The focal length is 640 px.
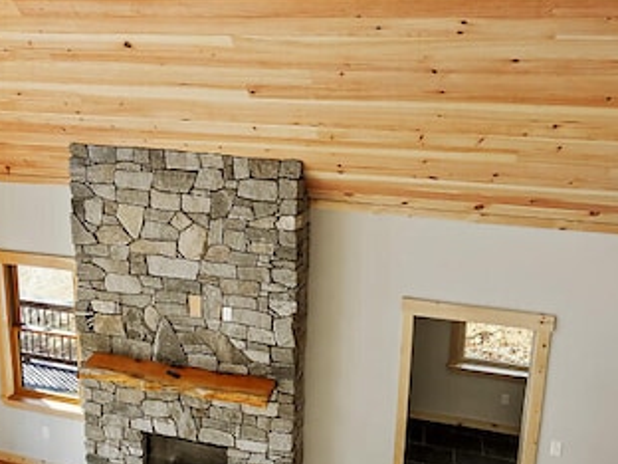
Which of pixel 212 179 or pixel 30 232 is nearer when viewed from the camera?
pixel 212 179

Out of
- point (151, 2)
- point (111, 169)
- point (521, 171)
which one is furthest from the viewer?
point (111, 169)

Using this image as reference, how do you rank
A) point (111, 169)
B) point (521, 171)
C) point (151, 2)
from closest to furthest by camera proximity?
point (151, 2)
point (521, 171)
point (111, 169)

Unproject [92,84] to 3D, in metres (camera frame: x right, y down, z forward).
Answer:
(-1.33, -0.91, 3.81)

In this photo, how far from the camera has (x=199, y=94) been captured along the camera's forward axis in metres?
3.73

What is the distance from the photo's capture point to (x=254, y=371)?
4970 mm

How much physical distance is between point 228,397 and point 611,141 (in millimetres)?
3084

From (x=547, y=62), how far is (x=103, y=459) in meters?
4.65

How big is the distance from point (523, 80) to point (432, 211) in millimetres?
1658

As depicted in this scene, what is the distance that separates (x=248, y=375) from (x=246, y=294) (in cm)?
65

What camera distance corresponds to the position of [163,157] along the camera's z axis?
4.62m

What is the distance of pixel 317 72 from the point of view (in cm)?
330

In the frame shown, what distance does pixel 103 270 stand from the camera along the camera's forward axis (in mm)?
5074

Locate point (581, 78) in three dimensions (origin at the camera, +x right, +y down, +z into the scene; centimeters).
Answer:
(131, -75, 308)

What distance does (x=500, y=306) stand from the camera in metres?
4.77

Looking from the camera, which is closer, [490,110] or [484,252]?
[490,110]

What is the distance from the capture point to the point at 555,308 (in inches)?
186

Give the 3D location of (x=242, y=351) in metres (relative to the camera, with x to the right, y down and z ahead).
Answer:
(-0.51, 0.90, 4.97)

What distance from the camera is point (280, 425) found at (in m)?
5.00

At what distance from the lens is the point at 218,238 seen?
4727mm

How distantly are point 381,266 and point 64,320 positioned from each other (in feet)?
9.86

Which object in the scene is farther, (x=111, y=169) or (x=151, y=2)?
(x=111, y=169)

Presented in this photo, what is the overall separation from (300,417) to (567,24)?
11.9ft
